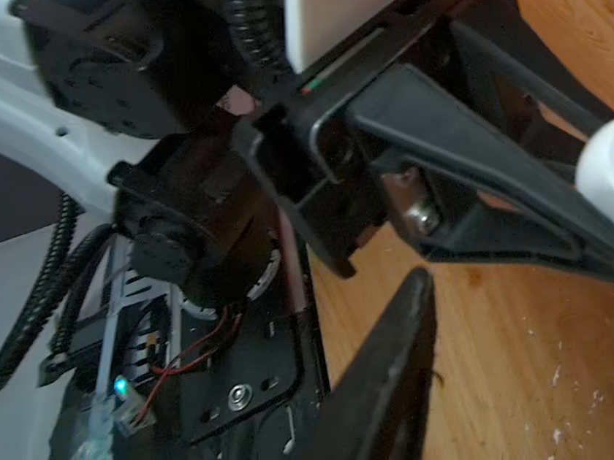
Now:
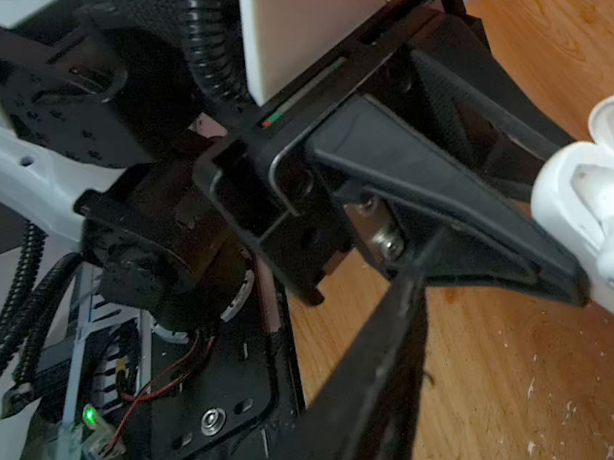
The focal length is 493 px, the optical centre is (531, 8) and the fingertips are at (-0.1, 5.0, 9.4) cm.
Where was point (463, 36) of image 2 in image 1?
[501, 10]
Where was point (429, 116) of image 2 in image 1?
[466, 90]
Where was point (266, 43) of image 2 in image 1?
[309, 6]
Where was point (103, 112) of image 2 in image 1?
[138, 80]
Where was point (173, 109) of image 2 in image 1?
[205, 81]
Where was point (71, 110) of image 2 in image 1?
[108, 78]
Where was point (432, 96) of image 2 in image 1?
[470, 69]
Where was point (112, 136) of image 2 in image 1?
[146, 105]
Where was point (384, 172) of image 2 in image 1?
[425, 140]
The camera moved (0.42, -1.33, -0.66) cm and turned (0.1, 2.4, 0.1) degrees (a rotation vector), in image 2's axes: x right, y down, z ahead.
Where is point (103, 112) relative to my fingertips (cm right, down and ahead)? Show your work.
Same point in image 1: (138, 80)
Lens distortion: small
Without the rotation = (138, 80) rotated by (-0.1, -2.4, -0.1) degrees = (103, 84)
Parallax in y = 84 - 112 = -28 px
Pixels from centre = 84 - 8 = 76 px
Depth = (focal length * move down - pixels from centre * move ahead) / parallax = (493 * (-1.33) - 76 * (-0.66)) / (-28) = (-655.69 - (-50.16)) / (-28) = -605.53 / (-28) = 21.6 cm
Right of the camera: about -18.8 cm
Down from the camera: about 4.3 cm
From the fingertips = (right, down, depth) - fingertips = (-18.8, 4.3, 21.6) - (-0.1, 5.0, 9.4) = (-18.7, -0.7, 12.2) cm
Would closing now pinch that exact spot? no
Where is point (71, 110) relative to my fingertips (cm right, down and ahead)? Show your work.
Same point in image 1: (108, 78)
Lens distortion: small
Without the rotation = (108, 78) rotated by (-0.1, -2.4, -0.1) degrees = (71, 82)
Parallax in y = 82 - 110 = -28 px
Pixels from centre = 82 - 8 = 74 px
Depth = (focal length * move down - pixels from centre * move ahead) / parallax = (493 * (-1.33) - 74 * (-0.66)) / (-28) = (-655.69 - (-48.84)) / (-28) = -606.85 / (-28) = 21.7 cm
Right of the camera: about -20.2 cm
Down from the camera: about 4.2 cm
From the fingertips = (right, down, depth) - fingertips = (-20.2, 4.2, 21.7) - (-0.1, 5.0, 9.4) = (-20.1, -0.8, 12.3) cm
Would closing now pinch that exact spot? no
